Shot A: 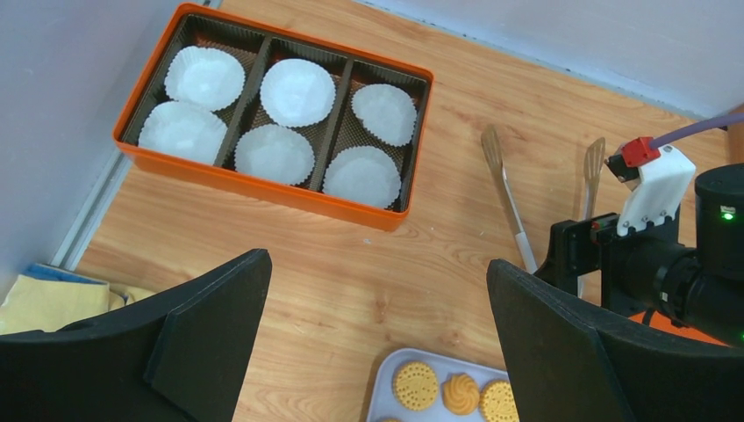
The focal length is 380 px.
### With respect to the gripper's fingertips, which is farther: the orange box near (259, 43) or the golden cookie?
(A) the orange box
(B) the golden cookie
A

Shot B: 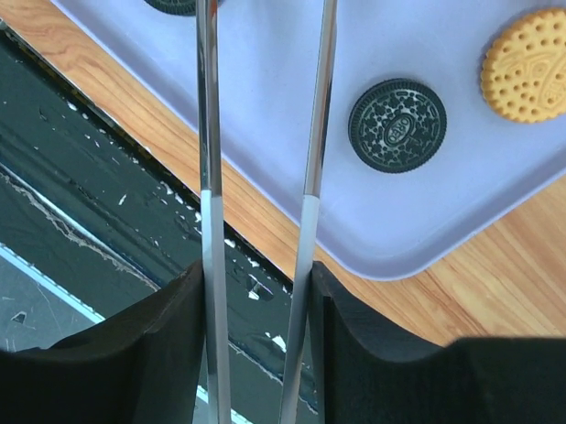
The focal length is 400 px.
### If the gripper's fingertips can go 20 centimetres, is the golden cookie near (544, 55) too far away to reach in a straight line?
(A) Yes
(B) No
B

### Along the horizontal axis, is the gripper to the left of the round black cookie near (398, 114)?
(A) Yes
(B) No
A

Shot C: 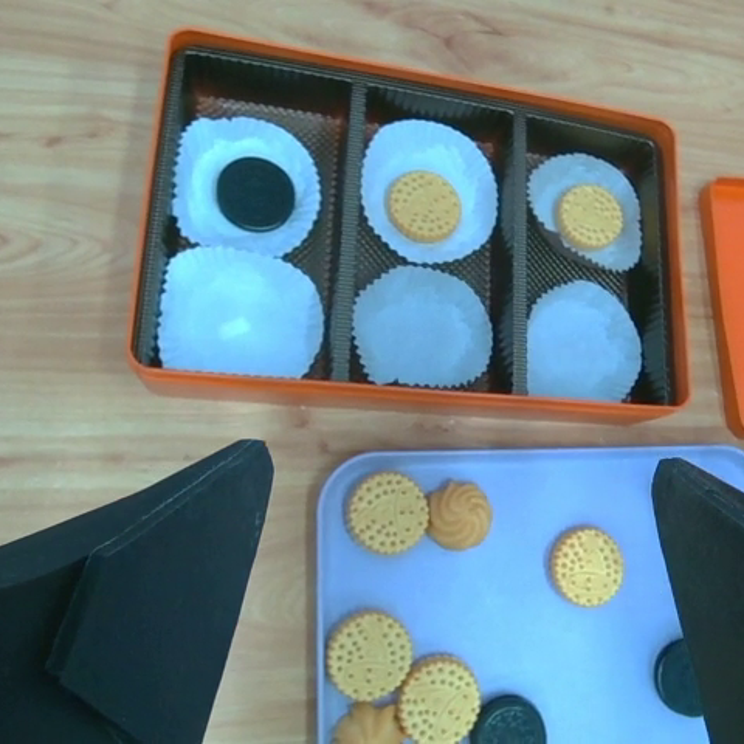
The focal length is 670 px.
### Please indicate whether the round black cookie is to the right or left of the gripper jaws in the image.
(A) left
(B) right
A

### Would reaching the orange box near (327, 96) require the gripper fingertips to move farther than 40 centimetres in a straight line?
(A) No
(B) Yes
A

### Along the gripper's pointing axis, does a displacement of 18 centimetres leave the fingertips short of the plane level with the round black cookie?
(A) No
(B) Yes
B

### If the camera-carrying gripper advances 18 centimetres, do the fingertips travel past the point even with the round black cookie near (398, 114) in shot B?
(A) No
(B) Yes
B

